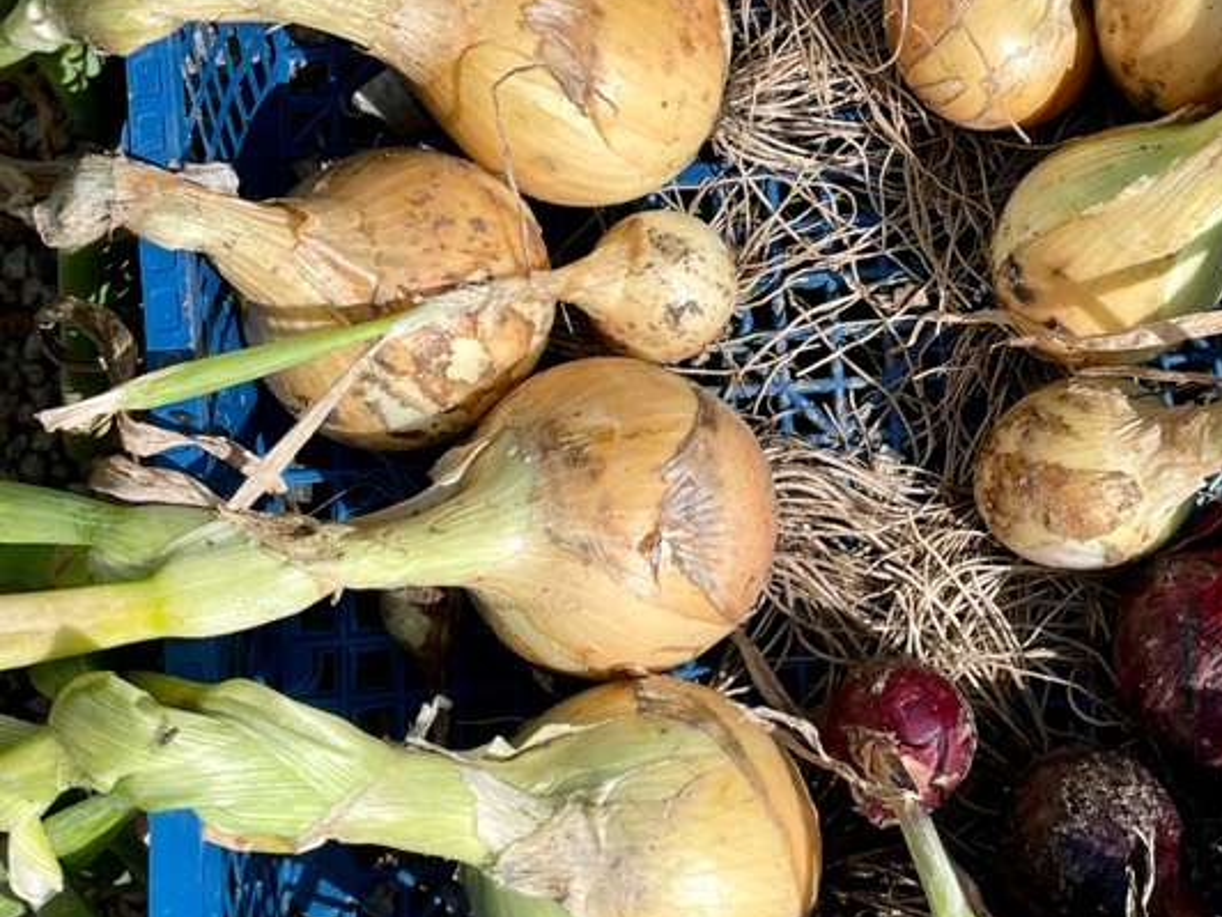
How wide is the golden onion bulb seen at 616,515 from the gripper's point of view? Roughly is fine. About 3 inches
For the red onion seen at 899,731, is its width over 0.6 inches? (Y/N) Y
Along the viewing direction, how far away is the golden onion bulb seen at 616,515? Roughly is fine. About 25 inches
